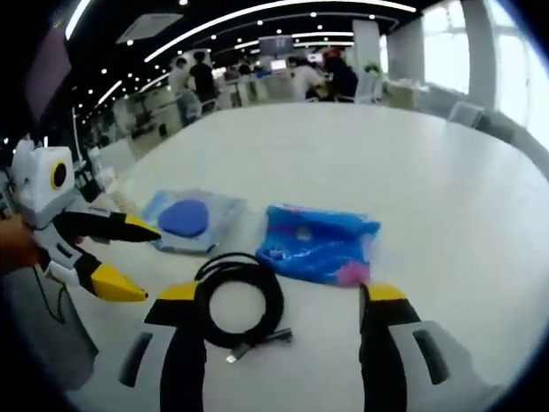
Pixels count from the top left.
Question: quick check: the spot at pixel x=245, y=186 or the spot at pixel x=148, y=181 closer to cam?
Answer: the spot at pixel x=245, y=186

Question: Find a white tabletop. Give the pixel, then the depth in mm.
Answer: x=417, y=171, 308 millimetres

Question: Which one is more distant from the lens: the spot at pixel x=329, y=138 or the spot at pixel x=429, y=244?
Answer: the spot at pixel x=329, y=138

